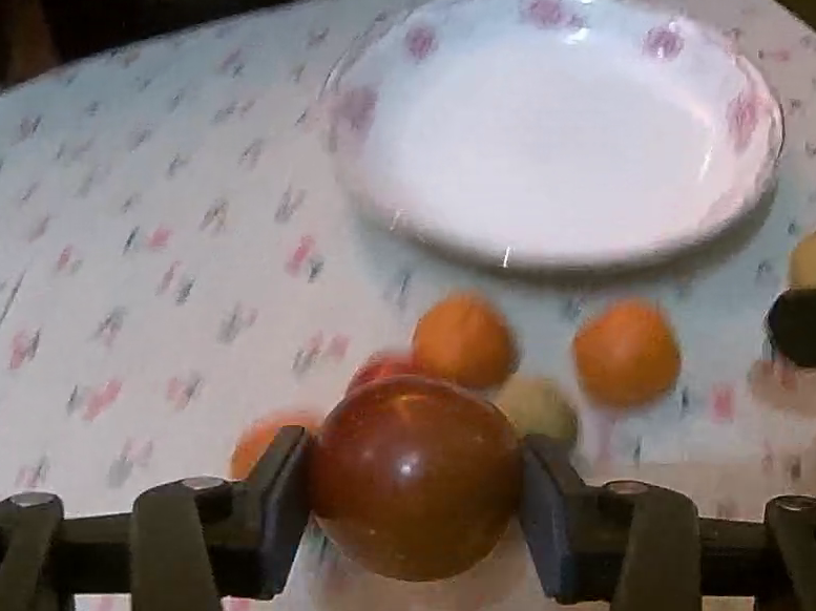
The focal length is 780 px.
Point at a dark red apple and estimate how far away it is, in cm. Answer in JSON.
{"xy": [415, 478], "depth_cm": 13.9}
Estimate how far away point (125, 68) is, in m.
0.388
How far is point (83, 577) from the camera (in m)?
0.091
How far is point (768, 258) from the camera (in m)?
0.270
